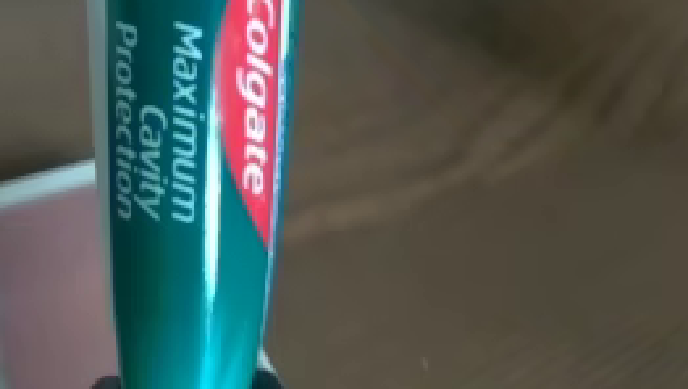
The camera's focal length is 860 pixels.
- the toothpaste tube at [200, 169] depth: 7.5 centimeters
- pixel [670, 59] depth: 60.5 centimeters
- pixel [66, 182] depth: 29.6 centimeters
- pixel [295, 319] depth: 40.2 centimeters
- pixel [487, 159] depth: 49.9 centimeters
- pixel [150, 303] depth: 7.6 centimeters
